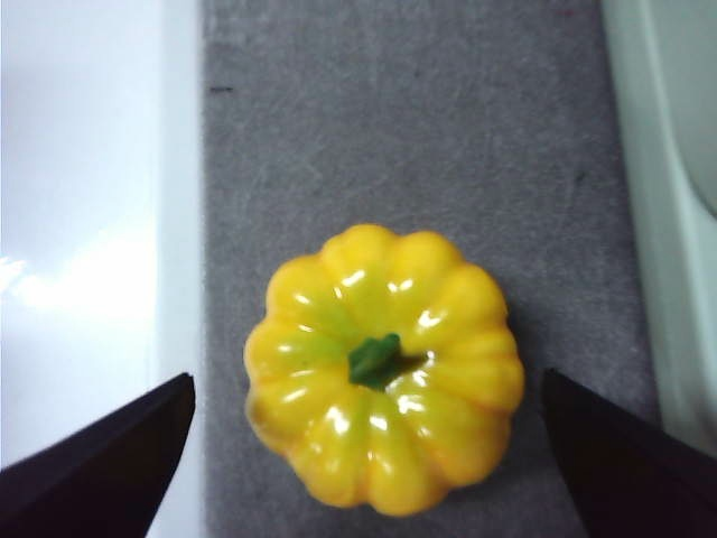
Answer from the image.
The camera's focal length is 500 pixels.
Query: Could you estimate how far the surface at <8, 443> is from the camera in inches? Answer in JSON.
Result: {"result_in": 7.3}
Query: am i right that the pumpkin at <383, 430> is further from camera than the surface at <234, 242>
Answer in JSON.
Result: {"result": false}
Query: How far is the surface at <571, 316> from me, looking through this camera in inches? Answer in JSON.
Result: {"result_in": 7.1}
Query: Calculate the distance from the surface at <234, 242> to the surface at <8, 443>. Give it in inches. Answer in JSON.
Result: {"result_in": 4.3}
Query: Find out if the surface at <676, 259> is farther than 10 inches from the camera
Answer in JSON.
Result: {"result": false}
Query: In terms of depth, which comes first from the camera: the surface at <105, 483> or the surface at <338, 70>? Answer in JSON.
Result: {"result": "surface at <105, 483>"}
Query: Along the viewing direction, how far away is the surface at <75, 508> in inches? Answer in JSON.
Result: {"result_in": 3.2}
